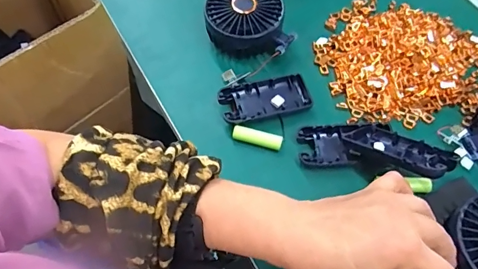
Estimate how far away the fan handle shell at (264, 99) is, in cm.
41.0
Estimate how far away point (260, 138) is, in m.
0.387
